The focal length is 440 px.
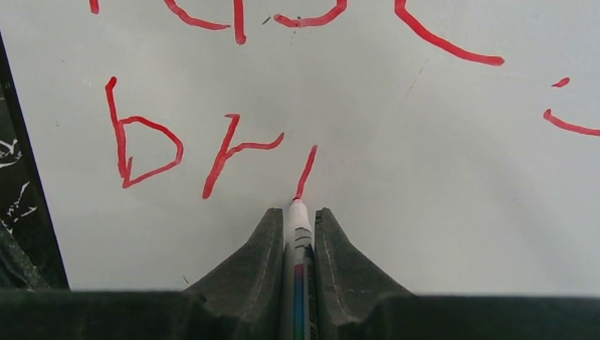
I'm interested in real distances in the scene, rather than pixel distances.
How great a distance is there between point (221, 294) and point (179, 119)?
0.12 meters

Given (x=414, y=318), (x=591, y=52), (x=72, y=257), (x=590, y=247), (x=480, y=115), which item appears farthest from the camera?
(x=72, y=257)

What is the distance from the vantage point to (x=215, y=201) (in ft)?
0.69

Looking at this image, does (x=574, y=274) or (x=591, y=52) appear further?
(x=574, y=274)

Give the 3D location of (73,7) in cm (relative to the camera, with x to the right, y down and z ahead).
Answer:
(-8.2, -5.9, 15.6)

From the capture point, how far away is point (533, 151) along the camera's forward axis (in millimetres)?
168

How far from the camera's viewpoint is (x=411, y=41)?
0.15 metres

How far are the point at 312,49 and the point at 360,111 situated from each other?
31 millimetres

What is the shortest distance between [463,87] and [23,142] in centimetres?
19.3

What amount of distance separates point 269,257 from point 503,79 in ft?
0.35

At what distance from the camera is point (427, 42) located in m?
0.15

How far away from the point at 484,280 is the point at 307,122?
0.411ft

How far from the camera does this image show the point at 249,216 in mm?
213

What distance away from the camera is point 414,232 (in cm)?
20.5

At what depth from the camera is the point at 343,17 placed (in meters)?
0.14

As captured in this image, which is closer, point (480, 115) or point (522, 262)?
point (480, 115)

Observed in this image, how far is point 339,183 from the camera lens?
192 millimetres

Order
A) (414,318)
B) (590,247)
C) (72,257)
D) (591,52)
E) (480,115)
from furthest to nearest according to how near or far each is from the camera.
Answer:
(72,257)
(590,247)
(480,115)
(591,52)
(414,318)

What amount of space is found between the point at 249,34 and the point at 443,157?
0.295 feet

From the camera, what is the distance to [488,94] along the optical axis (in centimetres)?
15.5

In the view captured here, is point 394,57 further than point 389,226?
No

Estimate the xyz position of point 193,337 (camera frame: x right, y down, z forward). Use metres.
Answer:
(-0.008, 0.012, 0.032)

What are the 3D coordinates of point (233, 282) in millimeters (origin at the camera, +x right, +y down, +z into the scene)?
(-13, 21, 84)
